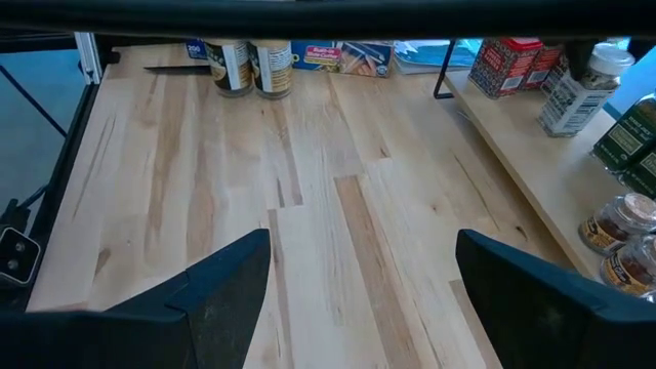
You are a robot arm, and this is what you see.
Q1. Should a hand pushing the green-lidded jar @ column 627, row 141 toward the gripper rest on its right side, camera's view?
A1. Yes

Q2. If the green-lidded jar were knocked straight sideways toward the farther of the photo's left and right edges, which edge would it head for, right or left?
A2. Left

